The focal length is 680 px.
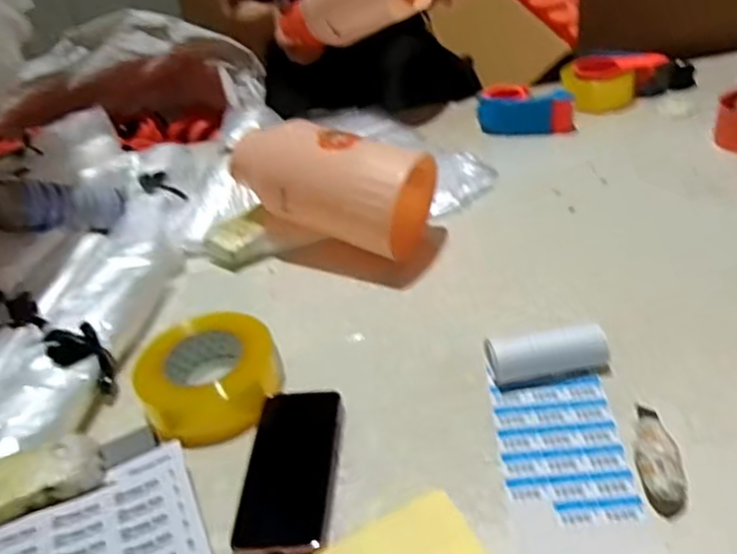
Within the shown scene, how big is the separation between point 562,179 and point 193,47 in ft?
4.570

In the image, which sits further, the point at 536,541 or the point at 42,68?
the point at 42,68

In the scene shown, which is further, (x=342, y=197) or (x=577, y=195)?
(x=577, y=195)

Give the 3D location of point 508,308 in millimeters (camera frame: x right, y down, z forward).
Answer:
(157, 36, 751)

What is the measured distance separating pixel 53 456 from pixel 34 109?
1484mm

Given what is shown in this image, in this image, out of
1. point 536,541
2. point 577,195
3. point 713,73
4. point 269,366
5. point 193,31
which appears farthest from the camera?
point 193,31

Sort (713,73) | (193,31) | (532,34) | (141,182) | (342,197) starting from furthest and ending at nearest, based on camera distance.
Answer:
(193,31), (532,34), (713,73), (141,182), (342,197)

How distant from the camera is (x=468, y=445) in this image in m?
0.613

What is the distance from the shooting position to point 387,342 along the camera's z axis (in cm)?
73.0

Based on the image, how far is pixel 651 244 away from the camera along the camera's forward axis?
0.816 meters

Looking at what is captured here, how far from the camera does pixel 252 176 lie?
845mm

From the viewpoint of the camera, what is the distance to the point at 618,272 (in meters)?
0.783

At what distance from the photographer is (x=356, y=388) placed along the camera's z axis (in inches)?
26.81

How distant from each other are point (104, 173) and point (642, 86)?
2.854ft

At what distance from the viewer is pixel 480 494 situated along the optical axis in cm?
56.7

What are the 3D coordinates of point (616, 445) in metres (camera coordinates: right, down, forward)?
(0.219, 0.149, 0.588)

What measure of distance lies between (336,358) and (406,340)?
0.077m

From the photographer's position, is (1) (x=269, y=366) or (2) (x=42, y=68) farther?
(2) (x=42, y=68)

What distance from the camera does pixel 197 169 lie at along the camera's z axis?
1.081 metres

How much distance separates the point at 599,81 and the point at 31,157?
94.9 cm

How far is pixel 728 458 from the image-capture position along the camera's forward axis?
1.836 ft

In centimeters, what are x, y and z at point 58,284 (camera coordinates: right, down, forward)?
(-35.9, 0.9, 80.8)

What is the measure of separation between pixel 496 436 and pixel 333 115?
685mm
